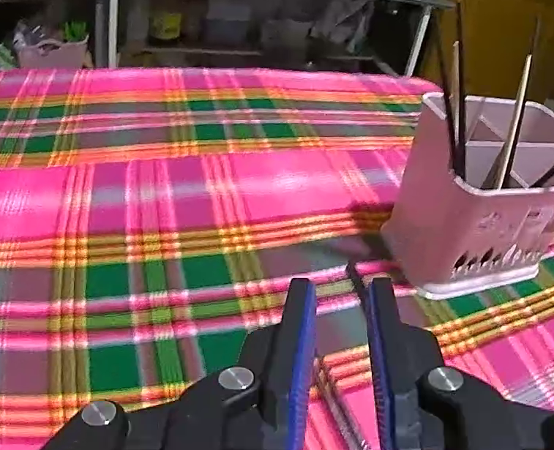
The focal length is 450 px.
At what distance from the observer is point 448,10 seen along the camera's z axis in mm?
1408

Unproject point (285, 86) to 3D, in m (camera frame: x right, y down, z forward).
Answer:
(0.009, -0.201, 0.636)

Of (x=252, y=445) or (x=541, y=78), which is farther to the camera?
(x=541, y=78)

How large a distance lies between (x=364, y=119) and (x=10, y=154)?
1.468ft

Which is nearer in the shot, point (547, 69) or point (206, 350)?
point (206, 350)

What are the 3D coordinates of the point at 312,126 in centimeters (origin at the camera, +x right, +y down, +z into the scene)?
(4.3, -12.0, 54.4)

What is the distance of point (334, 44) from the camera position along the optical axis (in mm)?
1643

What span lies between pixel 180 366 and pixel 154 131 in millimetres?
290

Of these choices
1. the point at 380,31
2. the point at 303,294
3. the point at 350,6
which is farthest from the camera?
the point at 380,31

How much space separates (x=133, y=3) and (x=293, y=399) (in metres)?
1.556

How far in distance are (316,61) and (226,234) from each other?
4.367 ft

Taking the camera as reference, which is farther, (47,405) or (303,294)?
(47,405)

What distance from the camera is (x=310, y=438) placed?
0.258m

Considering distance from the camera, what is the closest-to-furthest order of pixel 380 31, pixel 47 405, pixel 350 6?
pixel 47 405 < pixel 350 6 < pixel 380 31

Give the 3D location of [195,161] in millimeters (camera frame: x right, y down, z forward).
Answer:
(-85, -64, 456)

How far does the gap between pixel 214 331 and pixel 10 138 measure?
333 millimetres

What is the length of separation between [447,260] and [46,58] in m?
1.205

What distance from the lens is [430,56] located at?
61.19 inches

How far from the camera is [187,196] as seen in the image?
0.414 m

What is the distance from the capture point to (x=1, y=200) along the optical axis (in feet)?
1.206

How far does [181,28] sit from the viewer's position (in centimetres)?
147.8

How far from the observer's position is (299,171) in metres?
0.465

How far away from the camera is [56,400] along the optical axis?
0.250 metres
